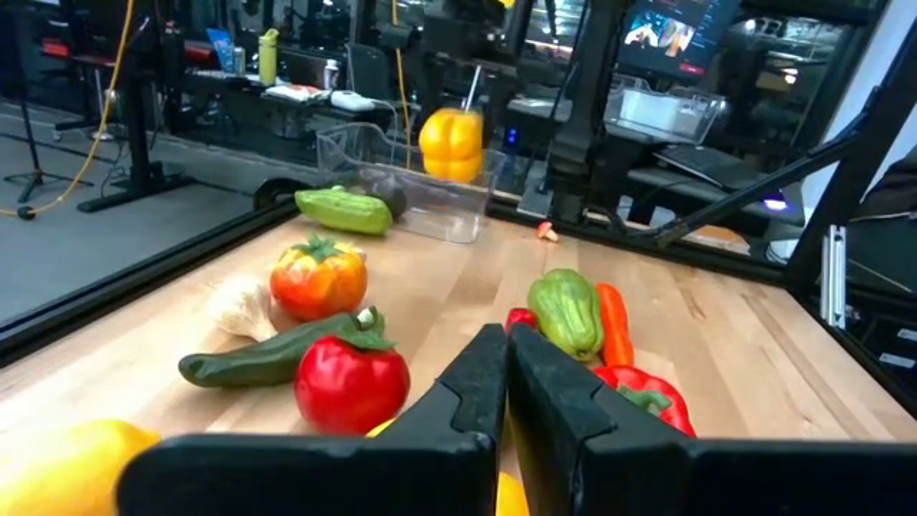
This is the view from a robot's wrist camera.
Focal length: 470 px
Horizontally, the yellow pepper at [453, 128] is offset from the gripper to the left.
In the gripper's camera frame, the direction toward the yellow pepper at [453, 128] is up.
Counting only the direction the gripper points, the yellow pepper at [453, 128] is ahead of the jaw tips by 41 centimetres.
